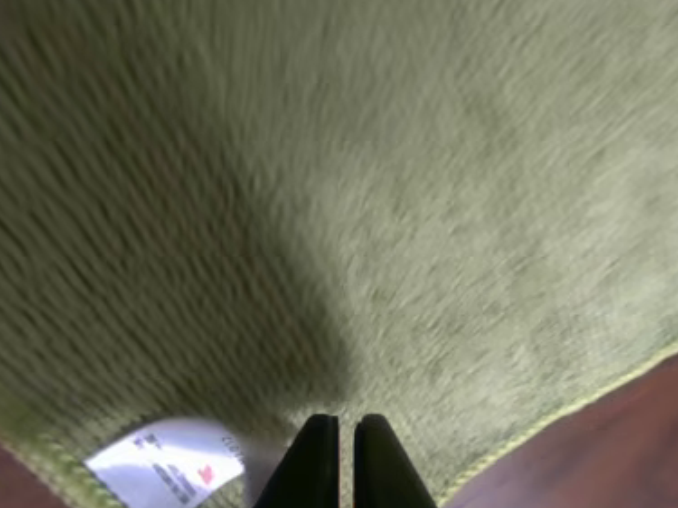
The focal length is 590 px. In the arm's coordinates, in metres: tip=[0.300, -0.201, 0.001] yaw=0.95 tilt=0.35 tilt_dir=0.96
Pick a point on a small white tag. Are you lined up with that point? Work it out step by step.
Small white tag: at (163, 469)
Going straight down, the gripper lands at: (312, 392)
Error right in the picture ≈ -0.027 m
Error up in the picture ≈ -0.010 m
Picture right, in the arm's axes = (cos(yaw), sin(yaw)) = (cos(0.95), sin(0.95)) = (0.582, 0.813)
Picture up, in the arm's axes = (-sin(yaw), cos(yaw)) = (-0.813, 0.582)
Move = error right · picture right + error up · picture up = -0.027 · (0.582, 0.813) + (-0.010) · (-0.813, 0.582) = (-0.008, -0.028) m
New position = tip + move = (0.300, -0.201) + (-0.008, -0.028) = (0.292, -0.229) m
Distance to move = √((-0.008)² + (-0.028)²) = 0.029 m
Lined up (within 0.02 m)? 0.029 ≥ 0.02, so no
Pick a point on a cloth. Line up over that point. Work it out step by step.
Cloth: at (243, 169)
Going straight down, the gripper lands at: (312, 392)
Error right in the picture ≈ -0.010 m
Error up in the picture ≈ 0.045 m
Picture right, in the arm's axes = (cos(yaw), sin(yaw)) = (cos(0.95), sin(0.95)) = (0.582, 0.813)
Picture up, in the arm's axes = (-sin(yaw), cos(yaw)) = (-0.813, 0.582)
Move = error right · picture right + error up · picture up = -0.010 · (0.582, 0.813) + 0.045 · (-0.813, 0.582) = (-0.042, 0.018) m
New position = tip + move = (0.300, -0.201) + (-0.042, 0.018) = (0.258, -0.183) m
Distance to move = √((-0.042)² + 0.018²) = 0.046 m
Lined up before the move (within 0.02 m)? 0.046 ≥ 0.02, so no
